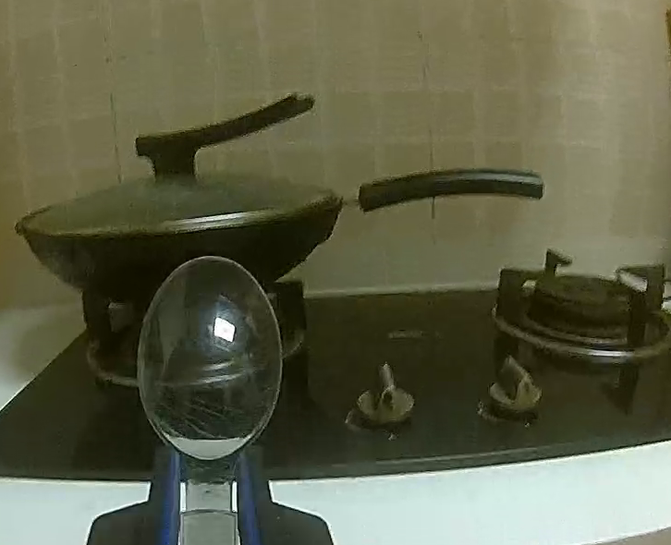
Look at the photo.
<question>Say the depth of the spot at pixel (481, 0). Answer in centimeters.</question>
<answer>76.9 centimeters</answer>
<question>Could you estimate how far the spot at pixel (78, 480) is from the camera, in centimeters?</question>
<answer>31.9 centimeters</answer>
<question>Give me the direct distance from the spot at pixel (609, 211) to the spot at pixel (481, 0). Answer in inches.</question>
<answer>14.9 inches</answer>
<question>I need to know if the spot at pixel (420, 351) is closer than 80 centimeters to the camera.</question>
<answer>Yes</answer>
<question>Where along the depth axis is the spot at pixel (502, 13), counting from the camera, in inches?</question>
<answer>30.5 inches</answer>
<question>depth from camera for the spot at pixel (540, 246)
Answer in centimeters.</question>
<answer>85.3 centimeters</answer>
